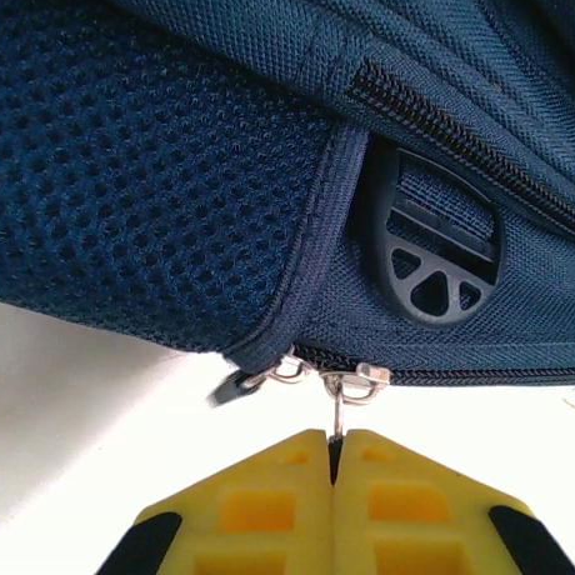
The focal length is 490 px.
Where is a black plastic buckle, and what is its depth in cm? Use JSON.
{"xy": [449, 278], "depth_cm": 9.7}
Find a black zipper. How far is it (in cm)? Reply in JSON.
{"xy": [378, 88], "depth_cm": 7.8}
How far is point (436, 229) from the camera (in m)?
0.097
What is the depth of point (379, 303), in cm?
9.7
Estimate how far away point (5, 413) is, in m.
0.125
